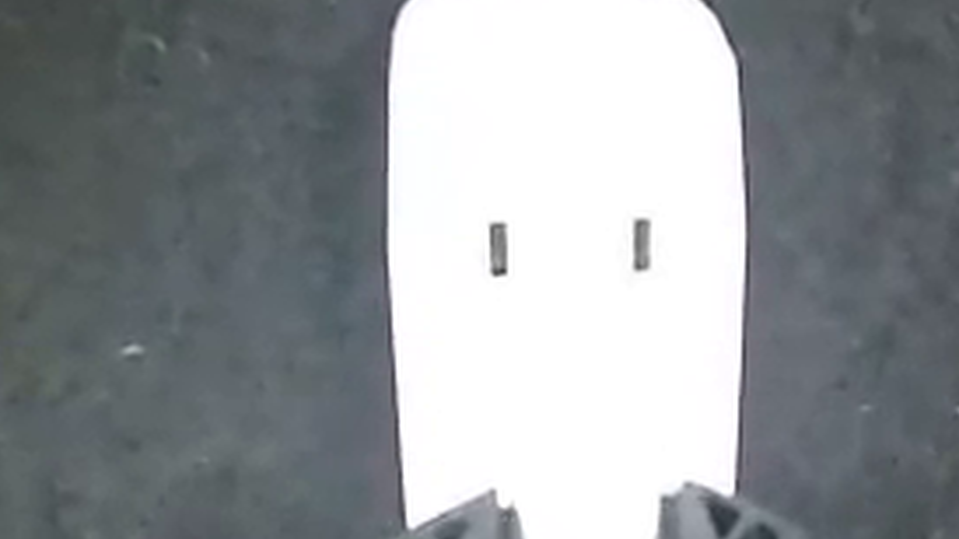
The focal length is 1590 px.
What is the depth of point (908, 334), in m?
0.154
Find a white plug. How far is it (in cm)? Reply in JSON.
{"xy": [565, 96], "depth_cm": 13.4}
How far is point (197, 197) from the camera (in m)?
0.142
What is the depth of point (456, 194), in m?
0.138
